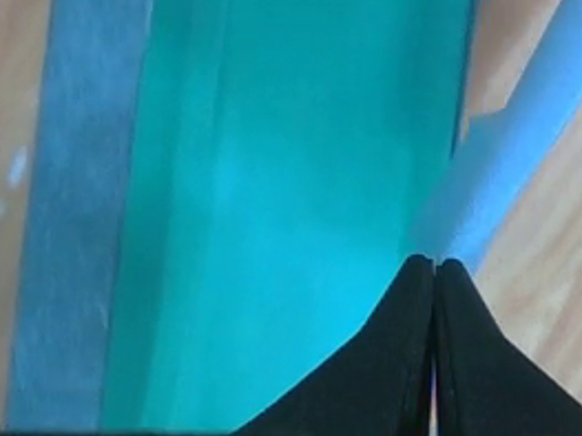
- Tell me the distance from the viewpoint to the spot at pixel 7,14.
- 0.245 m
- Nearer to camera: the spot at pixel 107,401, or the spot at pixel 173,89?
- the spot at pixel 107,401
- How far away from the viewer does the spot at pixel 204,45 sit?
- 0.233 m
